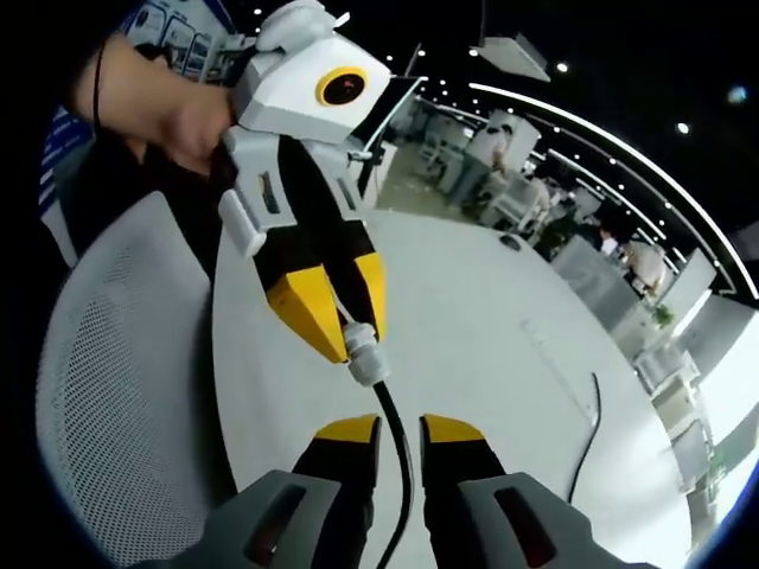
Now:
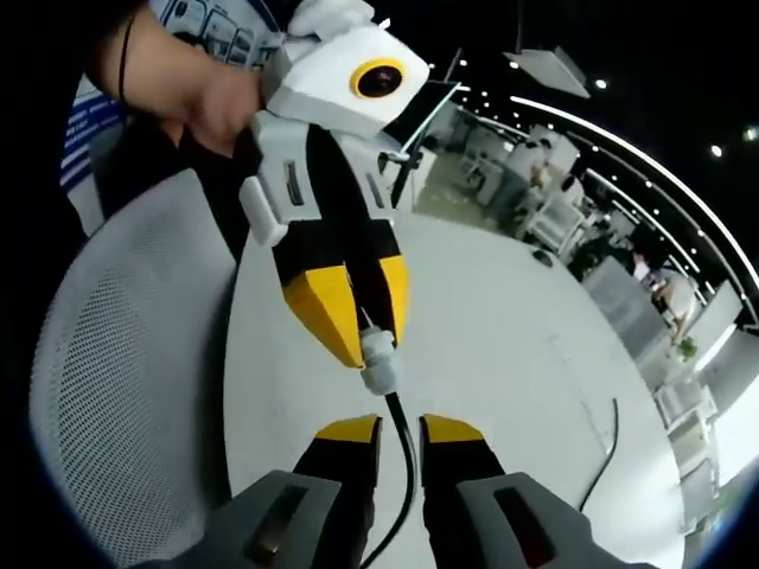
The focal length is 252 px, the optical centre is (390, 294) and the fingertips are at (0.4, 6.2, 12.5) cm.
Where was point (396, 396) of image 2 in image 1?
[383, 386]
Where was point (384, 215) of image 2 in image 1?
[357, 215]
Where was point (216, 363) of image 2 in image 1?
[205, 368]
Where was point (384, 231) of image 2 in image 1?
[358, 231]
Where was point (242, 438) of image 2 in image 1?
[239, 437]
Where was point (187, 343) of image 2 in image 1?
[176, 353]
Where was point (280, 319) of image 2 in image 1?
[263, 322]
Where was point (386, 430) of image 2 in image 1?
[383, 428]
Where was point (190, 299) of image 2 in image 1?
[172, 319]
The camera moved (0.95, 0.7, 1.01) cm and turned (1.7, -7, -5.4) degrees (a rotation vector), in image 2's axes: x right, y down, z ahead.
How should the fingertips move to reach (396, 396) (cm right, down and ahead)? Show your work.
Match in image 1: (383, 386)
Lens distortion: small
Corrected for the turn = (383, 386) rotated by (-1.7, 7, 5.4) degrees = (405, 395)
Parallax in x = 405 - 396 = 9 px, too small to triangulate
Depth by eye ≈ 11.6 cm
Right of the camera ≈ 0.3 cm
Down from the camera ≈ 5.0 cm
Offset = (right, down, depth) - fingertips = (0.3, 5.0, 11.6) - (0.4, 6.2, 12.5) = (-0.1, -1.2, -0.9) cm
Would closing now pinch that exact spot? maybe
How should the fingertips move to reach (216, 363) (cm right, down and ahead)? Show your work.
Match in image 1: (205, 368)
Lens distortion: too large to triangulate
Depth by eye ≈ 23.0 cm
Right of the camera ≈ -20.0 cm
Down from the camera ≈ 7.9 cm
Offset = (right, down, depth) - fingertips = (-20.0, 7.9, 23.0) - (0.4, 6.2, 12.5) = (-20.4, 1.7, 10.5) cm
Would closing now pinch that exact spot? no
